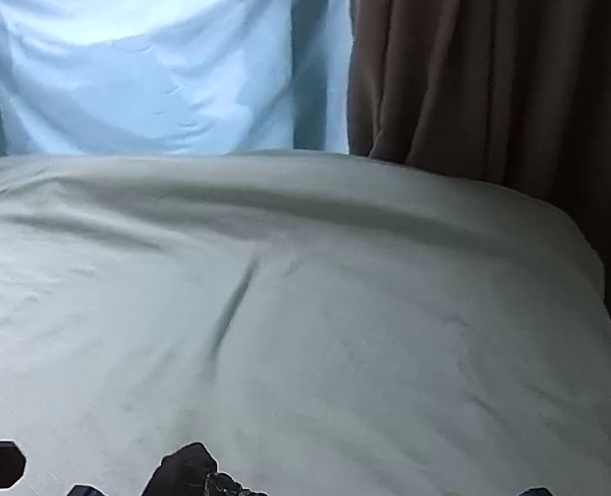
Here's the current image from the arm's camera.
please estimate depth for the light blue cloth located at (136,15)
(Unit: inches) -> 33.0
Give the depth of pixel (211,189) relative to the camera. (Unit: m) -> 0.590
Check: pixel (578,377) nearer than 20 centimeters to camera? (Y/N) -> N
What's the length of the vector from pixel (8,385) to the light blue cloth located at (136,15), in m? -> 0.757
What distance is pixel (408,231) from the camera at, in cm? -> 53.2
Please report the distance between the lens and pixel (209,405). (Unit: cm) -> 37.8
